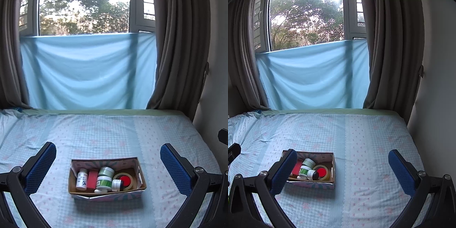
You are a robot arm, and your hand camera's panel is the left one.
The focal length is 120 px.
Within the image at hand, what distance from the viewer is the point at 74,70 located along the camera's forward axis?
101.2cm

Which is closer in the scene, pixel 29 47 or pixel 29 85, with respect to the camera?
pixel 29 47

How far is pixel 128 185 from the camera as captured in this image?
0.48 metres

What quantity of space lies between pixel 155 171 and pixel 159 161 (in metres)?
0.07

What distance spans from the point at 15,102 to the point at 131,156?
1.09m

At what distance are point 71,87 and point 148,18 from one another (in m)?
0.94

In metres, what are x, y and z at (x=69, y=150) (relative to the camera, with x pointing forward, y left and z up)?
(0.667, 0.258, -0.214)

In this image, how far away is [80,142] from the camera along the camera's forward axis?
0.72 metres

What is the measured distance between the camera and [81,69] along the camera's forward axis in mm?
1013

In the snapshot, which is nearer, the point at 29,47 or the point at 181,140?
the point at 181,140

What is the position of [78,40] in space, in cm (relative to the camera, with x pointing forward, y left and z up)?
(87.0, 29.2, 61.6)

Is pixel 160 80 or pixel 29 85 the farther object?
pixel 29 85

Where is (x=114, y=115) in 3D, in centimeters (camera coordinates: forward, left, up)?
(94.2, -0.5, -1.3)

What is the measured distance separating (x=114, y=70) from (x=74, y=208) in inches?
40.52

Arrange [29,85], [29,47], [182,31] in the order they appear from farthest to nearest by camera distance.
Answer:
1. [29,85]
2. [29,47]
3. [182,31]

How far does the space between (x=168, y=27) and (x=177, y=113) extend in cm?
70.8

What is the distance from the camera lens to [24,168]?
2.64 inches

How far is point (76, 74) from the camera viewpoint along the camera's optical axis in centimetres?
103.4

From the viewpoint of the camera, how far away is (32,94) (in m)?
1.11

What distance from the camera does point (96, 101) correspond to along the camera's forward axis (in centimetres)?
119.5

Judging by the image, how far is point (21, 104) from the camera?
93.2 cm

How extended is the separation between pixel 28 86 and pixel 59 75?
1.341ft

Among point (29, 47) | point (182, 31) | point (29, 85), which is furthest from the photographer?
point (29, 85)
